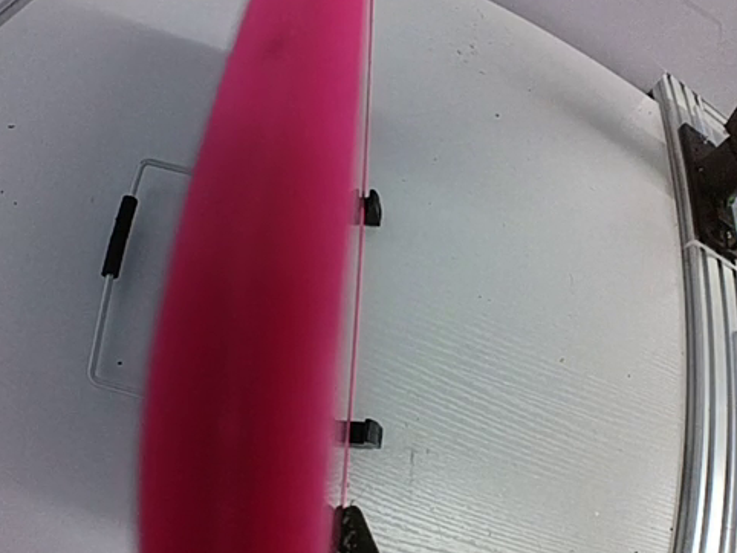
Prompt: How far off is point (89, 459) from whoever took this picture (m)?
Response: ~0.246 meters.

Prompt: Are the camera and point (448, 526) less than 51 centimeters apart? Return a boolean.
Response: True

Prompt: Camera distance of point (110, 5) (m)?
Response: ~0.398 meters.

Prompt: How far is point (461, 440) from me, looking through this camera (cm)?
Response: ~32.2 centimeters.

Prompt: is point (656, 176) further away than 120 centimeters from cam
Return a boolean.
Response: False

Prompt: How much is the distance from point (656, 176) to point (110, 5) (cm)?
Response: ~60.5 centimeters.

